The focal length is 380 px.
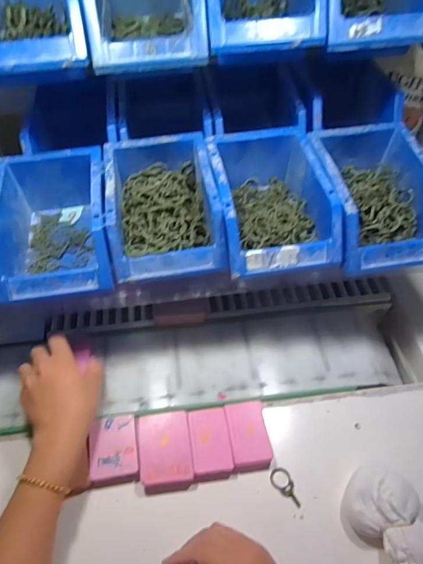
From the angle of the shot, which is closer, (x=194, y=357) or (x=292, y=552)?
(x=292, y=552)

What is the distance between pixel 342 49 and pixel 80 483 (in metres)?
0.553

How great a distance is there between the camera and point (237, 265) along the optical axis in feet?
1.348

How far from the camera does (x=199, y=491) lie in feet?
1.309

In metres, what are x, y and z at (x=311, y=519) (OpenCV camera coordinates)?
(0.107, 0.255, 0.384)

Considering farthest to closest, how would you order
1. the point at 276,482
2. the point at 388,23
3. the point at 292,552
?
the point at 388,23 > the point at 276,482 > the point at 292,552

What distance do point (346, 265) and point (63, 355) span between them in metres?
0.330

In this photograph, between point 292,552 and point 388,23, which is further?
point 388,23

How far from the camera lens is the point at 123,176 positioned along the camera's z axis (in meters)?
0.504

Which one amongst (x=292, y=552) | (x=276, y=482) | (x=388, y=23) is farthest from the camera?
(x=388, y=23)

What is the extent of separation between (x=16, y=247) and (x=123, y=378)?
0.200 meters

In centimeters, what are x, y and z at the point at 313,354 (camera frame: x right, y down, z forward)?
(13.3, 10.0, 49.8)

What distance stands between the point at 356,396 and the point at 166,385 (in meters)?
0.238

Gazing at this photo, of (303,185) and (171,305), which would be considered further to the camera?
(171,305)

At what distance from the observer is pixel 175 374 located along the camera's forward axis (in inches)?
18.89

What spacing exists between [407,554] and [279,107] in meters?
0.593

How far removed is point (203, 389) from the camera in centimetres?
46.5

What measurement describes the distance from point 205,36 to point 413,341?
447 mm

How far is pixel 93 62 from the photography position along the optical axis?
42.9 centimetres

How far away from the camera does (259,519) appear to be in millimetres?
384

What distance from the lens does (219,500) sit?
1.293ft

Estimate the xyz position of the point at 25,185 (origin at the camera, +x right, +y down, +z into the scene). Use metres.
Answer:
(-0.233, -0.115, 0.489)

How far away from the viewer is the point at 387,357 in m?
0.513
